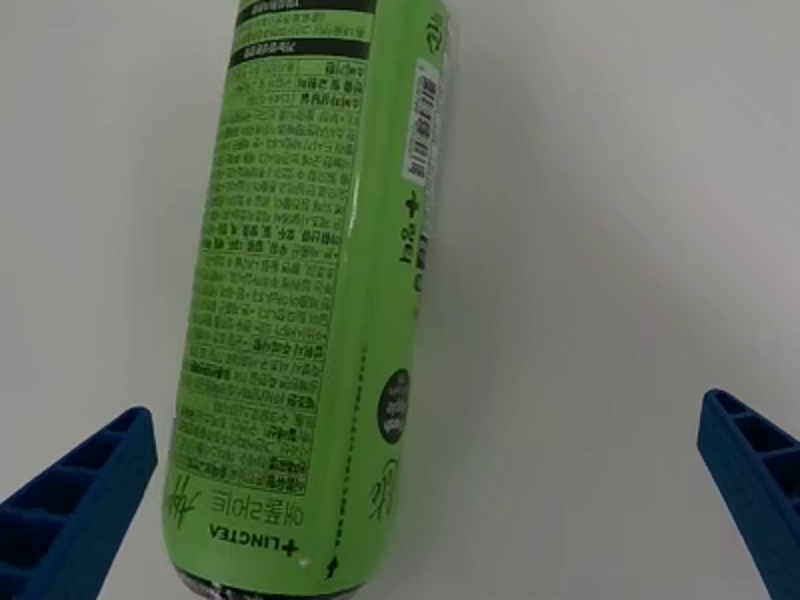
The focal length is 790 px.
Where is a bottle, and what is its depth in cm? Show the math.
Pixel: (323, 295)
Opposite edges: (185, 349), (411, 376)
Apparent size = sqrt((411 - 185)^2 + (376 - 349)^2) = 228 px
True size ≈ 6.0 cm
Distance from the camera = focal length * true size / apparent size = 790 * 6.0 / 228 = 20.8 cm
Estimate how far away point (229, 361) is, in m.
0.194
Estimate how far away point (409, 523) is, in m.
0.237
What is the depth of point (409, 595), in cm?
23.3
